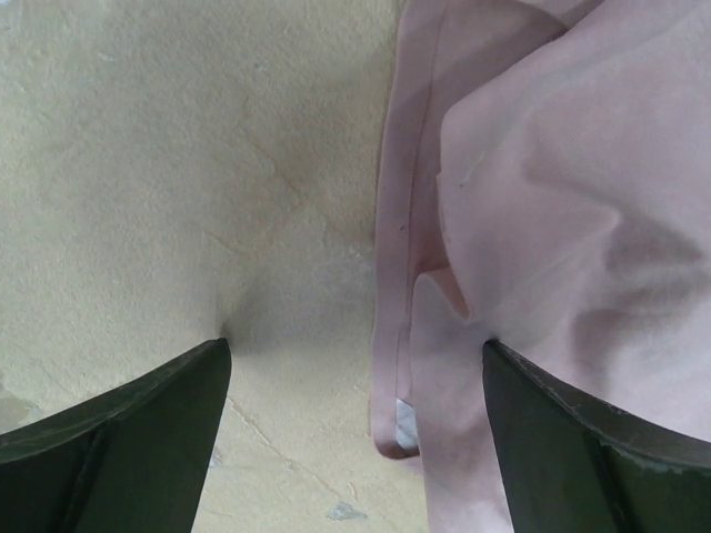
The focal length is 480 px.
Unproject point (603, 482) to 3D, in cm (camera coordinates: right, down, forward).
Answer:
(3.6, 3.1, 6.7)

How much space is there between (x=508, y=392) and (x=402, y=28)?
0.284 ft

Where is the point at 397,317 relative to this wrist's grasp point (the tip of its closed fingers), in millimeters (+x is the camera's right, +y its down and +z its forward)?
(13, -10, -5)

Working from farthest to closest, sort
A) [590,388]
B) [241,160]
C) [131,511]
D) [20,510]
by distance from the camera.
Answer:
[590,388], [241,160], [131,511], [20,510]

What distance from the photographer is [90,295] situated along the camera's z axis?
145 millimetres

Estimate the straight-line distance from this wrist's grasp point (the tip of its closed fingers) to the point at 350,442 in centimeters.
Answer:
5.5

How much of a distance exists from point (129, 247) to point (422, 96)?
8.8 centimetres

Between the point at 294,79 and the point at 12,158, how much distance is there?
0.073m

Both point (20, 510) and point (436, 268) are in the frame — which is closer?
point (20, 510)

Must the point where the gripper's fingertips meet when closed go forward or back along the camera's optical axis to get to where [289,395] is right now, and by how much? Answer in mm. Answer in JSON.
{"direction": "forward", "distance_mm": 20}

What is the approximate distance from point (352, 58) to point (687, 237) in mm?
94

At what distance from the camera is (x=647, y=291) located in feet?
0.416

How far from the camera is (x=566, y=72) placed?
0.320 ft

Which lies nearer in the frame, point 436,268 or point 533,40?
point 533,40

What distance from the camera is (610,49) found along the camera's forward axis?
0.313 ft

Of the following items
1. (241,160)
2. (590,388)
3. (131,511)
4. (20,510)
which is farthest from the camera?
(590,388)

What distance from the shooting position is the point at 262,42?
0.100m

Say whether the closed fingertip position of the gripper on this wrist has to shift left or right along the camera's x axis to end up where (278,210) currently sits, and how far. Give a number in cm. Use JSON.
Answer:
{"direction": "left", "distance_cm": 2.0}

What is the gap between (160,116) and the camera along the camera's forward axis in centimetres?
11.1

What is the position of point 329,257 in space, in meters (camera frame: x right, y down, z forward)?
(-0.007, -0.003, 0.132)

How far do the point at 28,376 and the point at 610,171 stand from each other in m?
0.192

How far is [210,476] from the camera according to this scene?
0.203 m

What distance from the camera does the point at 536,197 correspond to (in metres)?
0.113

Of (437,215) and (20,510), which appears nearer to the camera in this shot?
(20,510)

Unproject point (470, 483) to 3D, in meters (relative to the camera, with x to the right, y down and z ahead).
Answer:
(0.043, 0.082, 0.177)

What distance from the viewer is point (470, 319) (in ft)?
0.452
